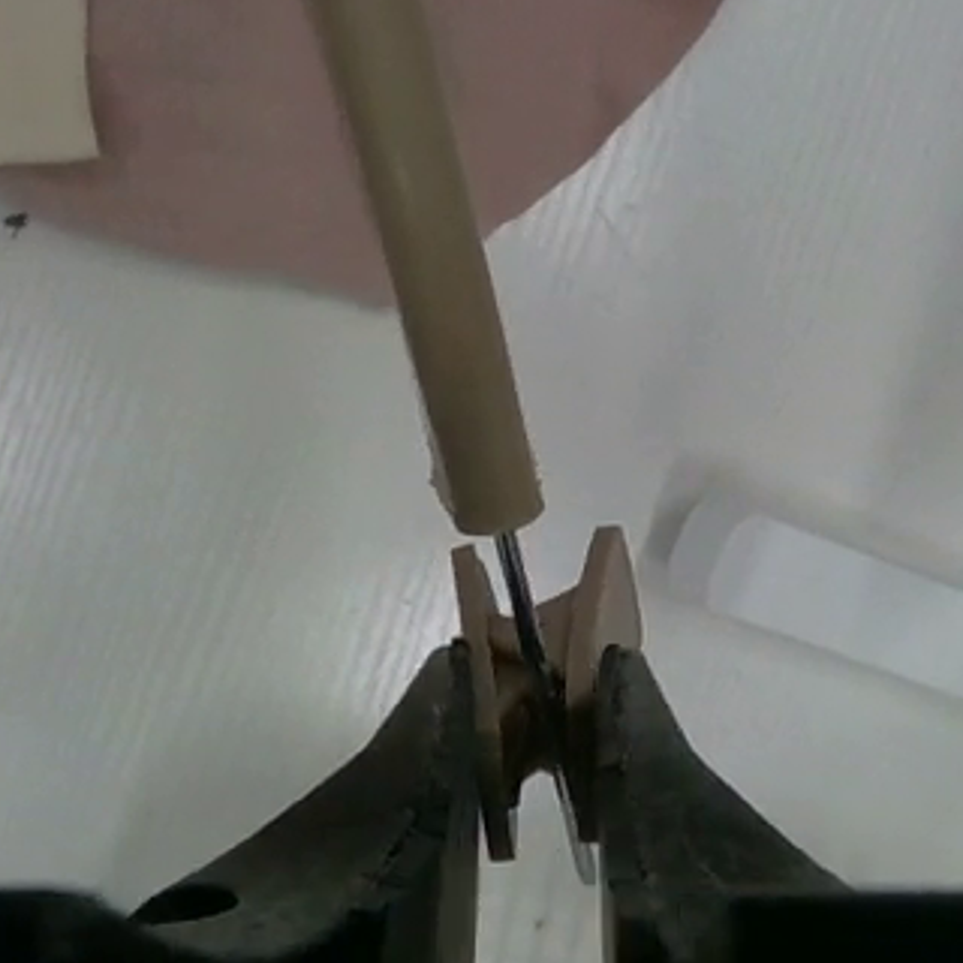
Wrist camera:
range to the beige clip near (588,618) from gripper tips:
1.0 cm.
